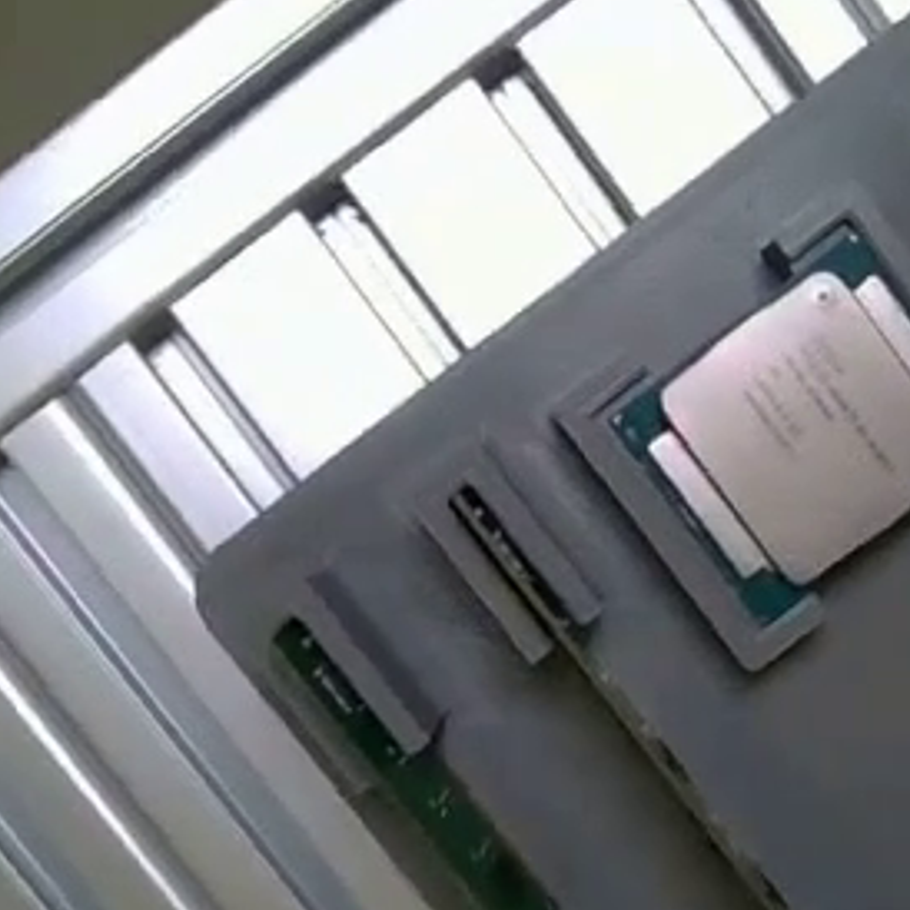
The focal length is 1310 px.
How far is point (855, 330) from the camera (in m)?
0.222
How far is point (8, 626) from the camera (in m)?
0.249
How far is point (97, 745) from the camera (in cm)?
25.1
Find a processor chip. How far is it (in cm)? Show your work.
Pixel: (802, 413)
Edges: (742, 324), (891, 523)
Apparent span = √((891 − 742)² + (523 − 324)²) = 249 px
Actual span ≈ 4.3 cm
Distance = focal length × actual span ÷ apparent span = 1310 × 4.3 ÷ 249 = 22.6 cm
